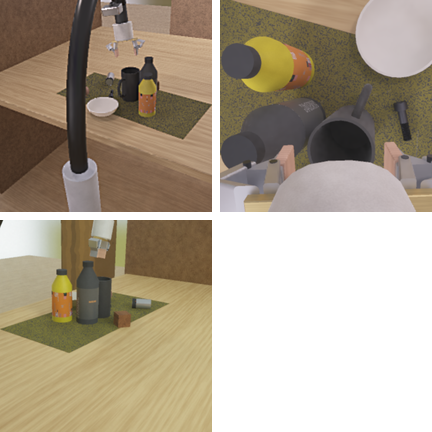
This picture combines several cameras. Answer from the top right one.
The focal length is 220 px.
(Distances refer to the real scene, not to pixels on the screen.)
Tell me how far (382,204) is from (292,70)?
19.8 centimetres

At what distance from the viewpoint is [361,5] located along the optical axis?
30.8 centimetres

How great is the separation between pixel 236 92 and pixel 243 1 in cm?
13.5

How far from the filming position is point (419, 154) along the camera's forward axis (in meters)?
0.312

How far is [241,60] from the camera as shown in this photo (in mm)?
196

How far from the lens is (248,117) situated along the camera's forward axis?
0.719 feet

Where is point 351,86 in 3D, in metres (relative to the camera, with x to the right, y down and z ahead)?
(0.037, -0.028, 0.322)

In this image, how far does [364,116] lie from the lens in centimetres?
26.7

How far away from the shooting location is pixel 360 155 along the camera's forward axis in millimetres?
283

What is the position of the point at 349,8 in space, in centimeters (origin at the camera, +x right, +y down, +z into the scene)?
(3.3, -13.6, 31.1)

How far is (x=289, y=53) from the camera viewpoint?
0.797 feet

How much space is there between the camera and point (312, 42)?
32.7 centimetres

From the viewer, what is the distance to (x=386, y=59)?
30.1 centimetres

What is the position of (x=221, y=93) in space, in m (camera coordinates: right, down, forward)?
(-0.164, -0.019, 0.367)
